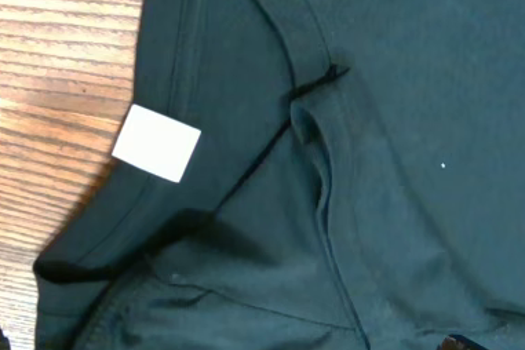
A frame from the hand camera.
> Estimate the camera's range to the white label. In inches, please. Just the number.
9
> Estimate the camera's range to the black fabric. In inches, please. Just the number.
9
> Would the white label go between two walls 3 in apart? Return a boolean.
True
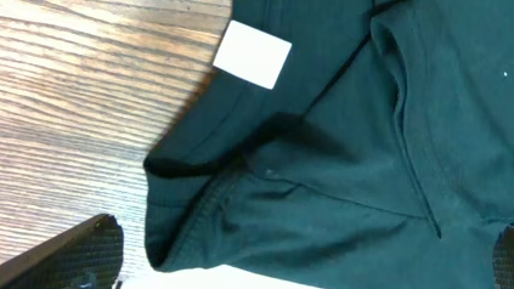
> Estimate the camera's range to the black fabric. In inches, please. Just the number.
9
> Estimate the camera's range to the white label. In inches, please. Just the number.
9
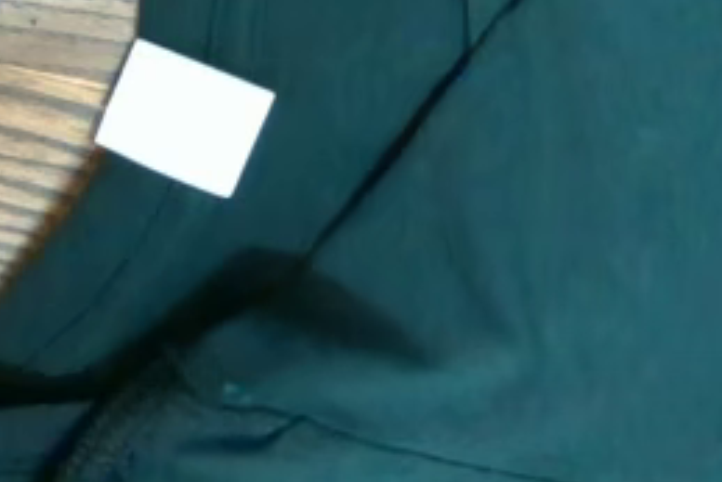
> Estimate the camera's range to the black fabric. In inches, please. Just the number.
9
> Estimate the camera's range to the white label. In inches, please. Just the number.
8
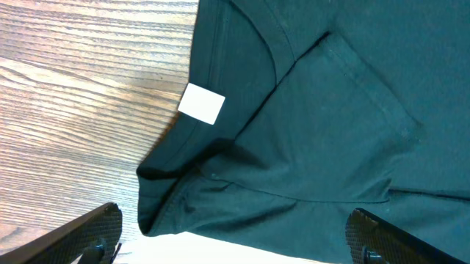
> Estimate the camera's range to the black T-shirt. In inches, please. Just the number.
9
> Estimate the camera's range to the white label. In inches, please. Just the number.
8
